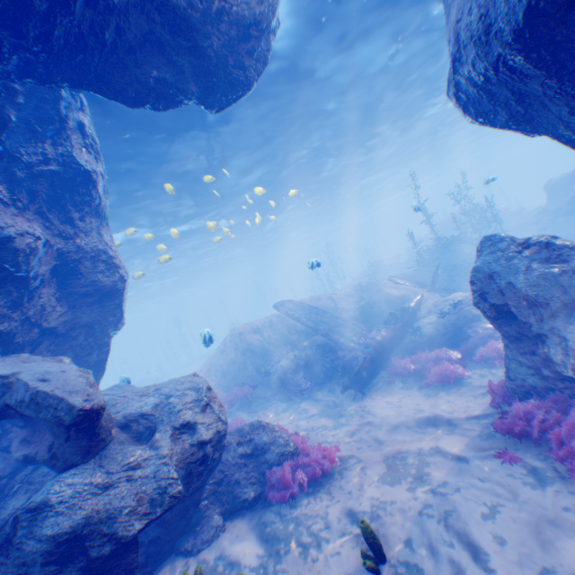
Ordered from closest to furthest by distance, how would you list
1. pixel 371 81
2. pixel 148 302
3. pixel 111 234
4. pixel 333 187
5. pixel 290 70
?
1. pixel 111 234
2. pixel 290 70
3. pixel 371 81
4. pixel 333 187
5. pixel 148 302

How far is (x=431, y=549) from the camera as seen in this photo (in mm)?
4273

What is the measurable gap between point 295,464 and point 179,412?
10.4 feet

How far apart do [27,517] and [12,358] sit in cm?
311

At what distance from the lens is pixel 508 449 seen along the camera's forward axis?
533cm

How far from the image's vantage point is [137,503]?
4.57 meters

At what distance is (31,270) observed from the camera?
650 cm

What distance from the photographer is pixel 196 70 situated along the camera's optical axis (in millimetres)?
6578

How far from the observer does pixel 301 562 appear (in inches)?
197

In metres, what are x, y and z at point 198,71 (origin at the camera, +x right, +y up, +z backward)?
(-2.05, 4.95, -6.59)

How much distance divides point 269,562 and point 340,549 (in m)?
1.35

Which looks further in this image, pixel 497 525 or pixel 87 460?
pixel 87 460

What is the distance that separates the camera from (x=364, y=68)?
14164mm

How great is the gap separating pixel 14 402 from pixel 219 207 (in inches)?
799

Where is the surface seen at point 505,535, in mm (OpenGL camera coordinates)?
(3058, -3474, -4035)

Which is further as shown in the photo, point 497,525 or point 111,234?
point 111,234

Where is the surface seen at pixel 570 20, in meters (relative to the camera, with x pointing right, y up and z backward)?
(3.53, 3.34, -3.59)

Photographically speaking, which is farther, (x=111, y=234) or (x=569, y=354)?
(x=111, y=234)

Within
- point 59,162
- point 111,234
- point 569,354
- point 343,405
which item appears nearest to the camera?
point 569,354

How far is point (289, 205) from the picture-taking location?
103ft

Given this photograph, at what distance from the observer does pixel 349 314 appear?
17.5 meters

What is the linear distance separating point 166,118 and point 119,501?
1270 cm

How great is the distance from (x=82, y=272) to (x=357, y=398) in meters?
10.4
